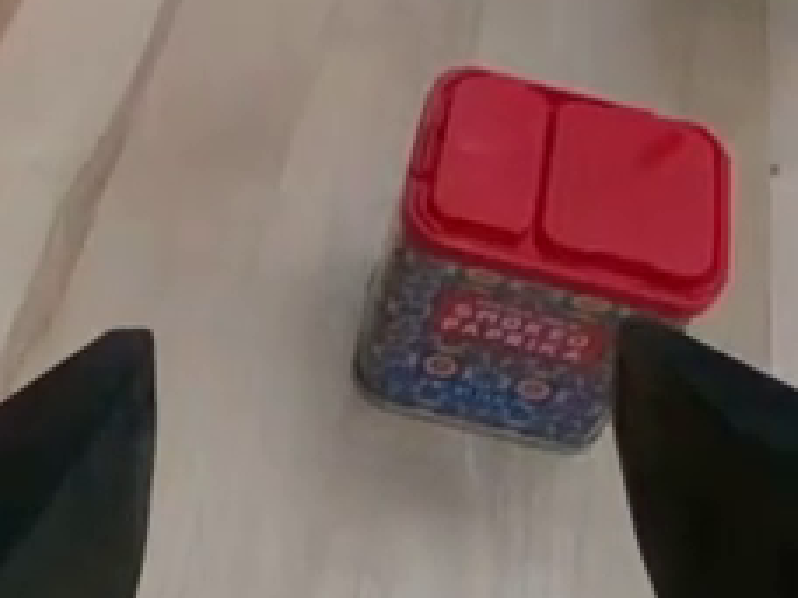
- Determine whether the small jar located at (565, 211) is narrower than 0.1 metres. Yes or no?
- yes
- what is distance of the small jar located at (565, 211) to the camera
- It's 0.23 metres away.
